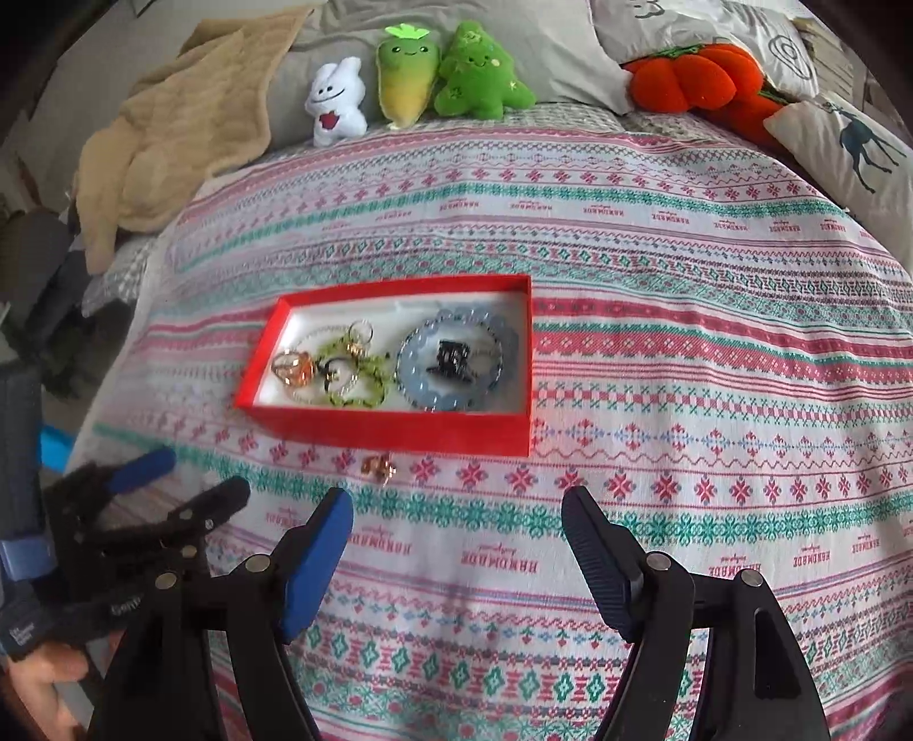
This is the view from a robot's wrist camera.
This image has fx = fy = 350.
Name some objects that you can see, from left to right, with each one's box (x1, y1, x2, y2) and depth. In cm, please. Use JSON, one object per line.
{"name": "red box", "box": [235, 275, 532, 456], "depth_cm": 17.7}
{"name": "green bracelet", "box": [316, 328, 393, 409], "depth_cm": 21.1}
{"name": "gold hair clip", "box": [361, 453, 397, 486], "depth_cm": 21.3}
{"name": "blue bead bracelet", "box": [396, 306, 519, 411], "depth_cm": 19.0}
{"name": "black hair clip", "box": [426, 340, 476, 384], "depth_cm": 18.6}

